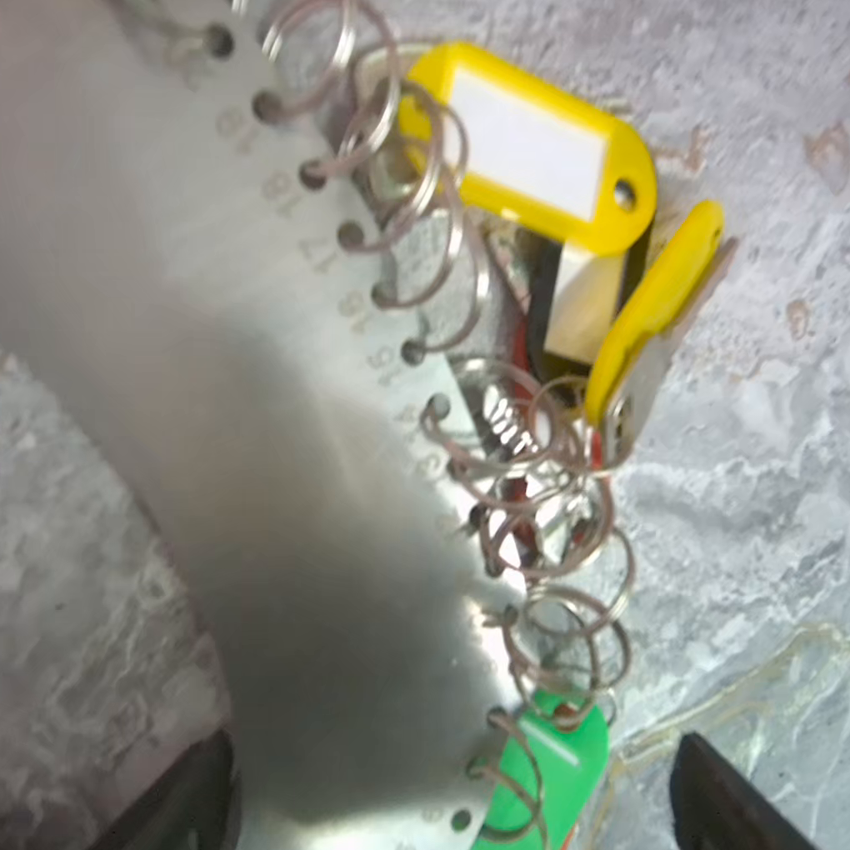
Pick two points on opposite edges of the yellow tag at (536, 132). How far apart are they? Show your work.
Physical span: about 2.2 cm
Endpoints: (496, 212), (558, 90)
Apparent span = sqrt((558 - 496)^2 + (212 - 90)^2) = 137 px
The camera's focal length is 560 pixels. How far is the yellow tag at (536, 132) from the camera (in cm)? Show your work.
Distance = focal length * physical span / apparent span = 560 * 2.2 / 137 = 9.0 cm
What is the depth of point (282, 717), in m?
0.096
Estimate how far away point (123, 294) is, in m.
0.080
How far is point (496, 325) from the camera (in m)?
0.103
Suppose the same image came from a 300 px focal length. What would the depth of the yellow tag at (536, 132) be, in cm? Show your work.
Distance = focal length * physical span / apparent span = 300 * 2.2 / 137 = 4.8 cm
